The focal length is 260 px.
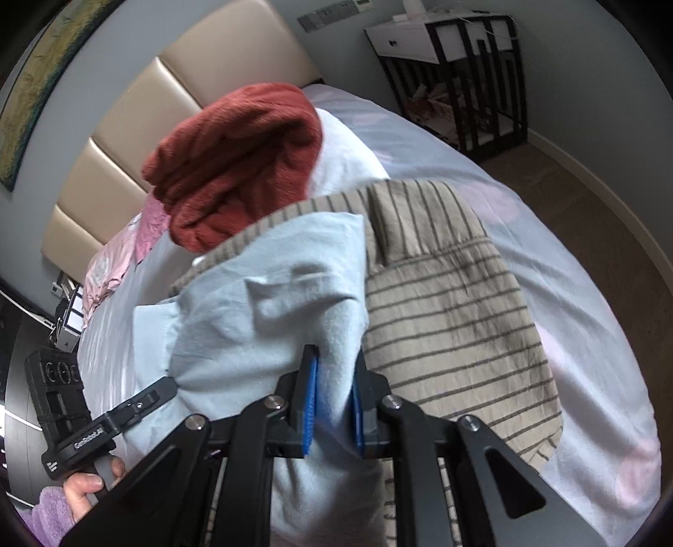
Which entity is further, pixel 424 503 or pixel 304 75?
pixel 304 75

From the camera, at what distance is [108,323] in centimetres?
63.2

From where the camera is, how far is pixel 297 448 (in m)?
0.064

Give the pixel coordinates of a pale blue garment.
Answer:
[269, 320]

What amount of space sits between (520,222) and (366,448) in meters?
0.238

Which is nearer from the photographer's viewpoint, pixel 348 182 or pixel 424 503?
pixel 424 503

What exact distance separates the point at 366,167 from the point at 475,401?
211 millimetres

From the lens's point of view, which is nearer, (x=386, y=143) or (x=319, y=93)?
(x=386, y=143)

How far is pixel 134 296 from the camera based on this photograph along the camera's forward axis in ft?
1.835

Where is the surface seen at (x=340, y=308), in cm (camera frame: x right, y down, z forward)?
(0.3, 0.8, 11.6)

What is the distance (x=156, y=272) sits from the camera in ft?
1.759

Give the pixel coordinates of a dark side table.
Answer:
(459,72)

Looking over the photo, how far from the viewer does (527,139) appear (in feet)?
2.238

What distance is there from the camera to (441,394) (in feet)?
0.375

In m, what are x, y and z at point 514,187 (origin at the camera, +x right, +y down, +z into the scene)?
(0.593, -0.335, 0.663)

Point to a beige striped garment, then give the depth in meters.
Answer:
(454, 320), 0.134 meters

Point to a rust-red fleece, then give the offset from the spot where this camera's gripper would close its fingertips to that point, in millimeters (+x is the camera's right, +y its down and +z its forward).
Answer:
(240, 164), offset (-92, -160, 98)

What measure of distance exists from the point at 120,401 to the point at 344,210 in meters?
0.587

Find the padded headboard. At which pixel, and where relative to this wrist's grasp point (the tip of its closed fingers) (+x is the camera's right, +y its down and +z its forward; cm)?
[139,118], offset (-68.5, -64.3, 45.6)

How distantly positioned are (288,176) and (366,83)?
0.920m

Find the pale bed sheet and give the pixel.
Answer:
(589, 328)

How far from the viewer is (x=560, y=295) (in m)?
0.154

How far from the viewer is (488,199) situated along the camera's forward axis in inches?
8.80
